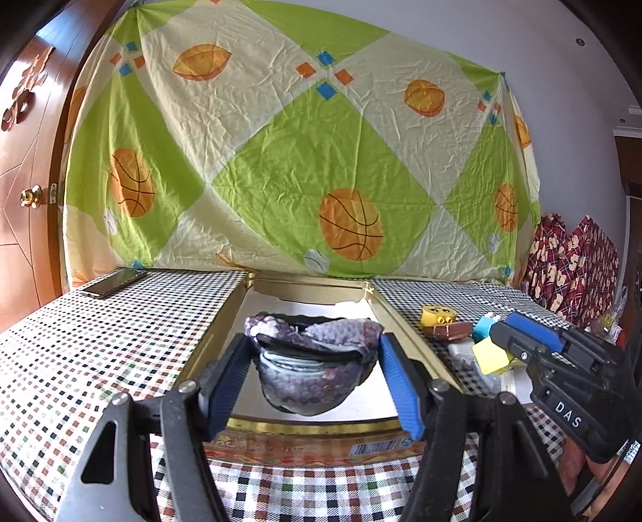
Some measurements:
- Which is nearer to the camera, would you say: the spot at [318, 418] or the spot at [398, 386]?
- the spot at [398, 386]
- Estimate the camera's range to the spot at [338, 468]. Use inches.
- 5.0 inches
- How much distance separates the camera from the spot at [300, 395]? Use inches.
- 3.9 inches
